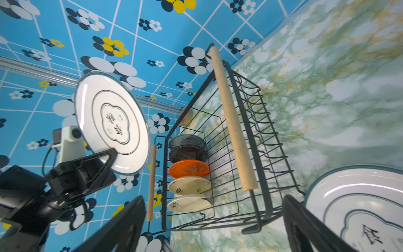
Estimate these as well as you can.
### distance from camera to the lifted plate located at (113, 122)? Answer in m.
about 0.281 m

### What direction, left or right, puts the gripper in line with the flat plate located at (359, 196)?
right

### Distance from the jaw tips to the flat plate located at (359, 196) along the approach axis? Answer in m.
about 0.069 m

### Within 0.04 m, is the end effector aimed at the rack located at (247, 170)?
nope

### Am I to the right of the lifted plate located at (113, 122), meaning I should slide left?
yep

### The rack located at (247, 170): how far in front of the fingers, along the direction the hand points? Answer in m.
about 0.061 m

